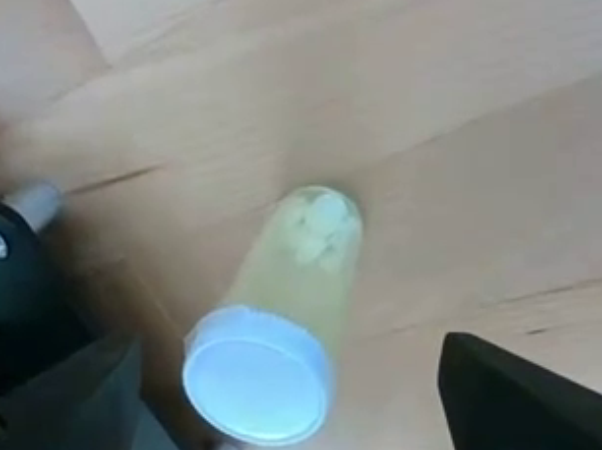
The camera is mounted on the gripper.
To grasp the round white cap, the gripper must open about 27 mm.
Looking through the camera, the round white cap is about 114 mm away.
